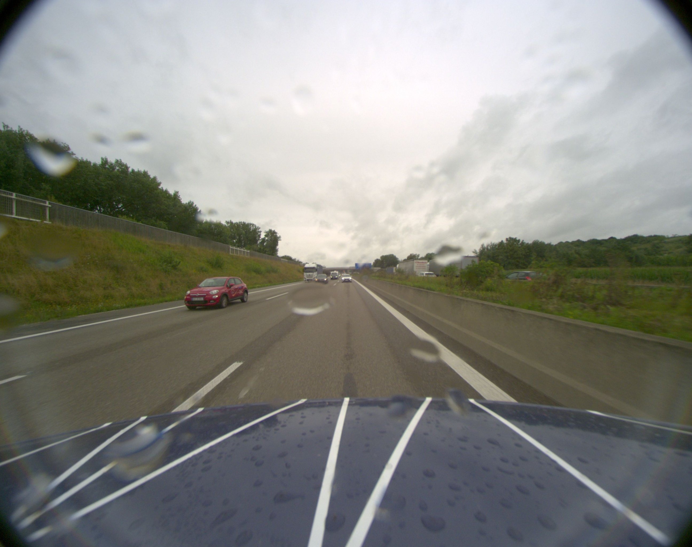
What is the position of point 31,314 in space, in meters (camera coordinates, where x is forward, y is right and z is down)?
(10.48, -13.62, 1.64)

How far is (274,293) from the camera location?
2187 centimetres

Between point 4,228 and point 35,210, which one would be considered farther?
point 35,210

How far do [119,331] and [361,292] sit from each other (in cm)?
1457

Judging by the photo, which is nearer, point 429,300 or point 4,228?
point 429,300

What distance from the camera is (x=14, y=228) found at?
16.6 metres

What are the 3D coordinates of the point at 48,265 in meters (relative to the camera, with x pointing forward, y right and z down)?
(15.83, -19.45, -0.67)

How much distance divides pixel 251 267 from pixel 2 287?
33.6m

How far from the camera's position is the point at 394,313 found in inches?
384

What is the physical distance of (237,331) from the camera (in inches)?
298

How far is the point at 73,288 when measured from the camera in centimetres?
1522

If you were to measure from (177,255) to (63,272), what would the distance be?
15.5m

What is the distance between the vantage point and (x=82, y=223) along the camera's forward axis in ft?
76.0

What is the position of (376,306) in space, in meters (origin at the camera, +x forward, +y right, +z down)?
(11.86, 1.41, 1.46)

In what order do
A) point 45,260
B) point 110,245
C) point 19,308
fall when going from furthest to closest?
point 110,245
point 45,260
point 19,308

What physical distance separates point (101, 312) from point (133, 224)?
70.4 feet

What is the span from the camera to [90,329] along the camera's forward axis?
341 inches

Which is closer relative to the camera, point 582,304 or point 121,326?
point 582,304

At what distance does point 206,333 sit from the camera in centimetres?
734

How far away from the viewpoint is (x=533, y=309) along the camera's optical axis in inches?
183

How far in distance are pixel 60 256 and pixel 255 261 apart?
41.8 m

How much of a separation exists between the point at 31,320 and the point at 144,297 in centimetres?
871

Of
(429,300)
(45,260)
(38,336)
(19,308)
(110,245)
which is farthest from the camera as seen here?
(110,245)
